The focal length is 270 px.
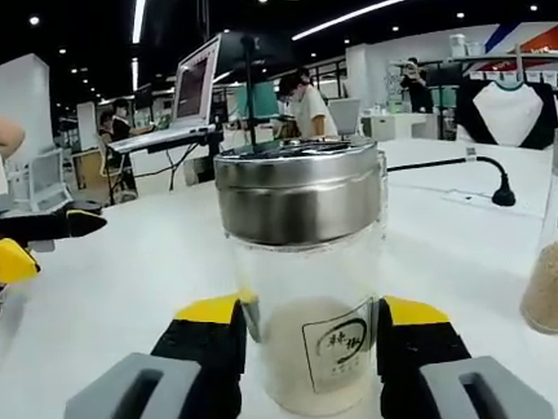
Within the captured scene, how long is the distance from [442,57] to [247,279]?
226.98 inches

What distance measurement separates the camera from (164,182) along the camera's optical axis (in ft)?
5.842

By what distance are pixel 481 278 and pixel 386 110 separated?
377.6 centimetres

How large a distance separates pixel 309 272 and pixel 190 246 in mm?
258

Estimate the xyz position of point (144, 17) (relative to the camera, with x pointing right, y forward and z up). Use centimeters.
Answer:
(-198.5, 272.7, 252.5)

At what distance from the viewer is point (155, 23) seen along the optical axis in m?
3.081

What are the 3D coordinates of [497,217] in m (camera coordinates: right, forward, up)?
(0.259, 0.249, -0.019)

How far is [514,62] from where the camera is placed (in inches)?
109.48

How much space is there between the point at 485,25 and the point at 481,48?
53.2 cm

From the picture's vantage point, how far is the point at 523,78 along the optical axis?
2.634 m

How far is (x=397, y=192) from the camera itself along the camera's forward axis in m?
0.392

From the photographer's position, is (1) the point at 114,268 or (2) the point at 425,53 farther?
(2) the point at 425,53

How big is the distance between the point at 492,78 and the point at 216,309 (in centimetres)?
536.5

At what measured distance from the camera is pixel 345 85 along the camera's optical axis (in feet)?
17.539

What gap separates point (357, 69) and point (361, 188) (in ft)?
20.043

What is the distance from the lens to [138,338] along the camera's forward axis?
6.41 inches

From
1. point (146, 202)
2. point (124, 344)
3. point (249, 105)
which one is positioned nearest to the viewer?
point (124, 344)

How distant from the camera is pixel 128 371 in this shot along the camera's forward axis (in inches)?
2.22

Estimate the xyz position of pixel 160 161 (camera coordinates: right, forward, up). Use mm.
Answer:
(-793, 1674, 299)

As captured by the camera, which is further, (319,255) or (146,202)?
(146,202)

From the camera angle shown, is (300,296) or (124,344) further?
(124,344)

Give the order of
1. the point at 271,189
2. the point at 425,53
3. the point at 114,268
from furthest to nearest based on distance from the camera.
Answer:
the point at 425,53 > the point at 114,268 > the point at 271,189

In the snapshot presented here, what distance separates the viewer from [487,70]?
10.814 ft
